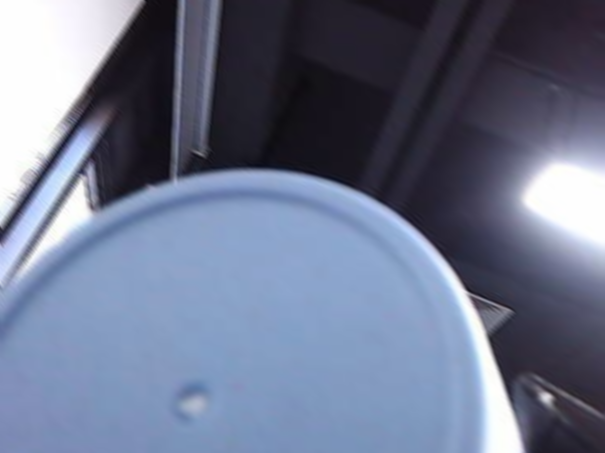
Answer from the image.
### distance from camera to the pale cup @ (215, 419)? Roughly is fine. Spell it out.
eight centimetres

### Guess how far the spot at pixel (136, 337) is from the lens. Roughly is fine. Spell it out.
nine centimetres

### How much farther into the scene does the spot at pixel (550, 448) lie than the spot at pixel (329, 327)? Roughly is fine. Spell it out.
three centimetres

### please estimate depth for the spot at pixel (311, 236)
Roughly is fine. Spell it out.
nine centimetres

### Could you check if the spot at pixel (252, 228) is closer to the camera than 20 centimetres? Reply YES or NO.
YES

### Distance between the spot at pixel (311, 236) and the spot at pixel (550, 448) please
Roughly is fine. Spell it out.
six centimetres

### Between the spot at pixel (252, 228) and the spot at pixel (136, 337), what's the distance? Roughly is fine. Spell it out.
two centimetres

